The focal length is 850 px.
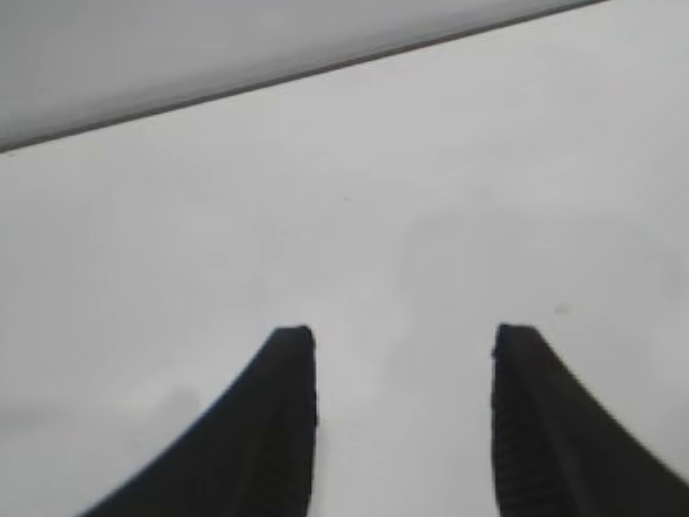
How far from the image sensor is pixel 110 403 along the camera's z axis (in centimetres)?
24.1

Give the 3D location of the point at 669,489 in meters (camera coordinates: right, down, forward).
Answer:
(0.031, 0.022, 0.081)

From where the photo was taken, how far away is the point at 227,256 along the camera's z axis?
0.262 m

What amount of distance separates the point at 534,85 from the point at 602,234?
2.41 inches

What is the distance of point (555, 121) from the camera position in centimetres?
30.6

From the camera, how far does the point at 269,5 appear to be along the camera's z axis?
0.886ft

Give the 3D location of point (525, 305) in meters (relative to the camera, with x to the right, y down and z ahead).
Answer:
(0.059, 0.015, 0.277)

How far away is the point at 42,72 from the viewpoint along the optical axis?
256 millimetres

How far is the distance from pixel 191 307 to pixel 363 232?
58 mm

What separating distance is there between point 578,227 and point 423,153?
6.0 centimetres

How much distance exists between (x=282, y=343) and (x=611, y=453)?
46mm

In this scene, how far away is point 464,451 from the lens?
0.841 ft

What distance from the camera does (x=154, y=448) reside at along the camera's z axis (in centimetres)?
24.0

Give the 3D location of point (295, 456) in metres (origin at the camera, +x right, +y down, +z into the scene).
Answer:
(-0.006, 0.023, 0.104)

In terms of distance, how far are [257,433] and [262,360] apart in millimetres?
18

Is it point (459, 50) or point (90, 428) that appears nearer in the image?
point (90, 428)

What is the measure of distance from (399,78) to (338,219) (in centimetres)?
6.0

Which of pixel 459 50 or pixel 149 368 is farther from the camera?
pixel 459 50

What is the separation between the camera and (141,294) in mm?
253

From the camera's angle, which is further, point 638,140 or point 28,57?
point 638,140

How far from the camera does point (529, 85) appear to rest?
1.013 feet
